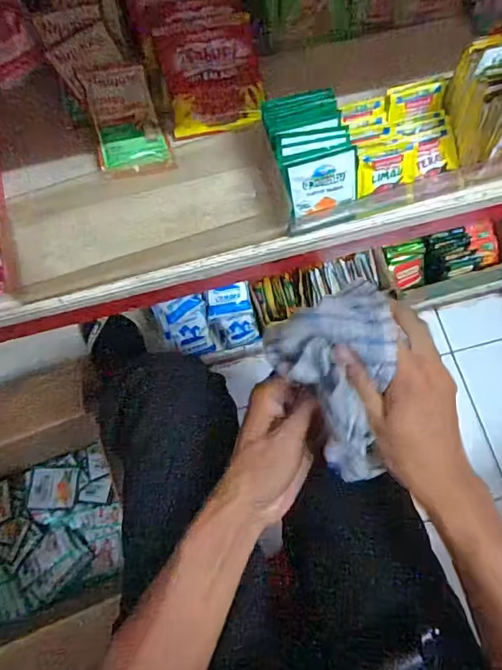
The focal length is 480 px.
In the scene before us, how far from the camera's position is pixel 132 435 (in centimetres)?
91.1

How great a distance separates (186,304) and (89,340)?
19.2cm

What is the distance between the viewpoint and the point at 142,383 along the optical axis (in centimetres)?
91.5

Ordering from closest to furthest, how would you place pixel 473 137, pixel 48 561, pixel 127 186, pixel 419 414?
pixel 419 414 < pixel 473 137 < pixel 127 186 < pixel 48 561

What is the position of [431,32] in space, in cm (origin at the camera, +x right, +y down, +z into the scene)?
(24.4, -40.8, 63.5)

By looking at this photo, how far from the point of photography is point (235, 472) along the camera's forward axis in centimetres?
36.0

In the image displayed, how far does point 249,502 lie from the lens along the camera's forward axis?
361 mm

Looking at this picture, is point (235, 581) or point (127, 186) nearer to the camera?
point (235, 581)

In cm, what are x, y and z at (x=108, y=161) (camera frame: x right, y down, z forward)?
(-16.7, -20.4, 55.5)

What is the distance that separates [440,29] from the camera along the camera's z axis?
2.086ft

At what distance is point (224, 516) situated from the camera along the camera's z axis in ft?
1.181

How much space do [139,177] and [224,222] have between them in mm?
121

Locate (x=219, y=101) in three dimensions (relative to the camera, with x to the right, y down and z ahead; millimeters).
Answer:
(-38, -283, 572)

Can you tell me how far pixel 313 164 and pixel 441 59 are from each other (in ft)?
1.081

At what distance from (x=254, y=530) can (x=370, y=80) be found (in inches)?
23.01

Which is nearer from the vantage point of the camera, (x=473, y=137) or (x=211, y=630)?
(x=211, y=630)

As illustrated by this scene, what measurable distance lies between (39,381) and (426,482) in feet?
2.479

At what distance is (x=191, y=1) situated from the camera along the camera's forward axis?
56.7 cm

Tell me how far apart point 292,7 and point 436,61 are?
22.6 centimetres

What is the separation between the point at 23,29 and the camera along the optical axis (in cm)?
55.1

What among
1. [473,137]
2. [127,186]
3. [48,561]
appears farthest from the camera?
[48,561]

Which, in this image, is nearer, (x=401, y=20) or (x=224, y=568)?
(x=224, y=568)

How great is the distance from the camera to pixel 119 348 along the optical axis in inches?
35.18
